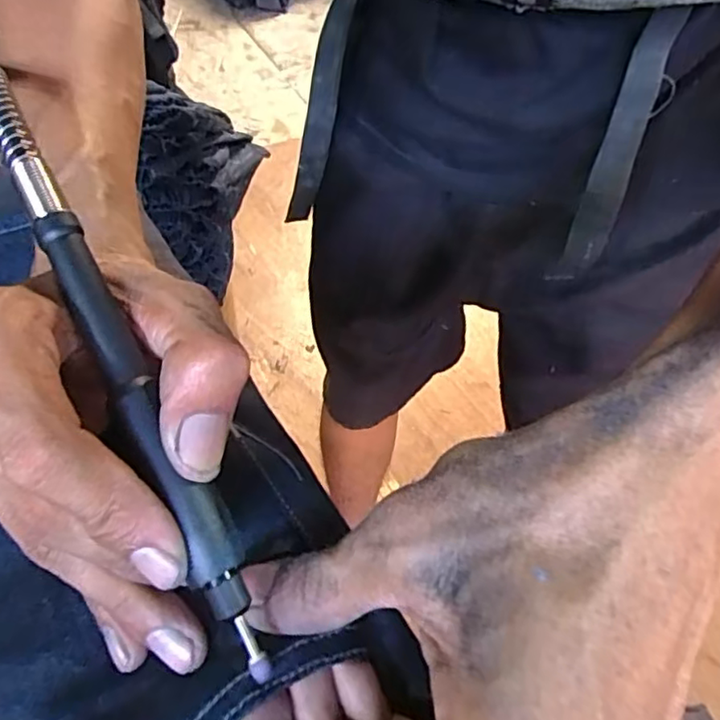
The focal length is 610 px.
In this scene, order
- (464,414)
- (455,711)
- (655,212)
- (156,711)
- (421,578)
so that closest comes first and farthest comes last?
(455,711), (421,578), (156,711), (655,212), (464,414)

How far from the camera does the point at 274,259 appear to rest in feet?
5.685

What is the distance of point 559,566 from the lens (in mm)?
139

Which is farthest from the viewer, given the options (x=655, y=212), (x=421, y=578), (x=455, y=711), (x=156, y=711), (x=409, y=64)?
(x=655, y=212)

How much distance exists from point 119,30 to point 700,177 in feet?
1.269

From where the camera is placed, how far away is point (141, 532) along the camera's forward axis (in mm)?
157

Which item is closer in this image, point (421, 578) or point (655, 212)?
point (421, 578)

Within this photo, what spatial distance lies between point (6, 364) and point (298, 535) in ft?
0.356

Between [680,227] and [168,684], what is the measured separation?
0.442 meters

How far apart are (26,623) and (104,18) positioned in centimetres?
29.0

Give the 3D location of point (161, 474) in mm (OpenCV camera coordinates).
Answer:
(-55, 31, 168)

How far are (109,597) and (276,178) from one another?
6.212ft

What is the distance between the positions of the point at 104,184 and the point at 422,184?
30.5cm

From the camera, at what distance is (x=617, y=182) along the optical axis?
1.286 feet

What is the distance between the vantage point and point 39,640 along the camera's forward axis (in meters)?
0.189

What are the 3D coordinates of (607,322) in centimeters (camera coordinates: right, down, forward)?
(20.2, -3.4, 53.3)

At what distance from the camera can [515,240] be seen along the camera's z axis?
1.639 ft

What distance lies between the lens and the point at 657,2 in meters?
0.270

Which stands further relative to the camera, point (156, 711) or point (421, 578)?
point (156, 711)

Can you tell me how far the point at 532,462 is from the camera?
151 millimetres

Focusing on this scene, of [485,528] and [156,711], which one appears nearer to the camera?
[485,528]

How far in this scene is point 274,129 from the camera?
87.83 inches

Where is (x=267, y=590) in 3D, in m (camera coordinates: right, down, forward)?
(-0.028, 0.068, 0.186)
